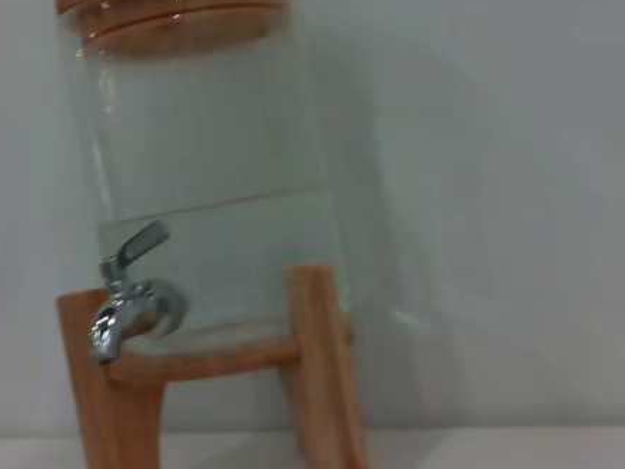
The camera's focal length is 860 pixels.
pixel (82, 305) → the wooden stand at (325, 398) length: 16.6 cm
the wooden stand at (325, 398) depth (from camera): 46.6 cm
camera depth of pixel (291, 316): 47.9 cm
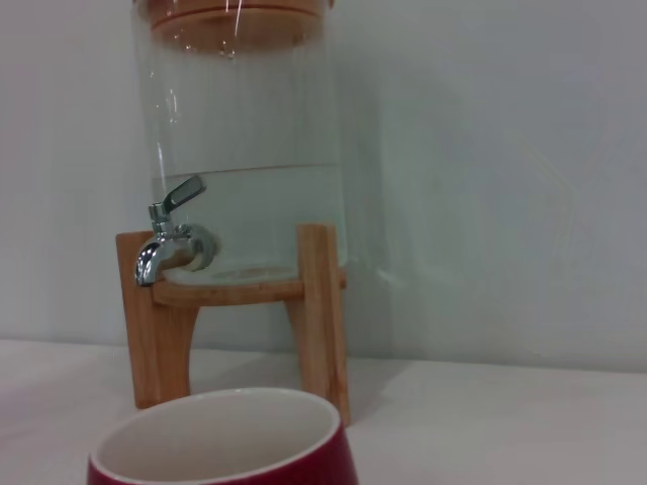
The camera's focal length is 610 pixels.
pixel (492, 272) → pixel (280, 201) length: 21.0 cm
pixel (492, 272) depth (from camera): 53.7 cm
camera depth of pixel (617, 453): 35.8 cm
